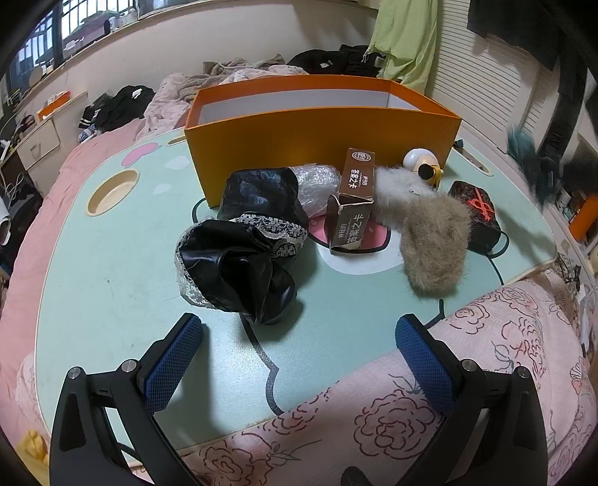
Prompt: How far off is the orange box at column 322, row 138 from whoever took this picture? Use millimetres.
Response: 142 mm, roughly.

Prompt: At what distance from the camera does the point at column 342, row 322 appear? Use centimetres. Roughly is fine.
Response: It's about 12 cm away.

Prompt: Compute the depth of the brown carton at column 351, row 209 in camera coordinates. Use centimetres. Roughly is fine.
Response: It's 12 cm away.

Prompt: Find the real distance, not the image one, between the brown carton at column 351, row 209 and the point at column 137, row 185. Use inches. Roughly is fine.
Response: That's roughly 9 in.

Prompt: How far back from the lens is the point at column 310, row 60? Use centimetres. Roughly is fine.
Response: The camera is 97 cm from the point at column 310, row 60.

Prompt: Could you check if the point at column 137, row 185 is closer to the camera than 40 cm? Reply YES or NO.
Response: YES

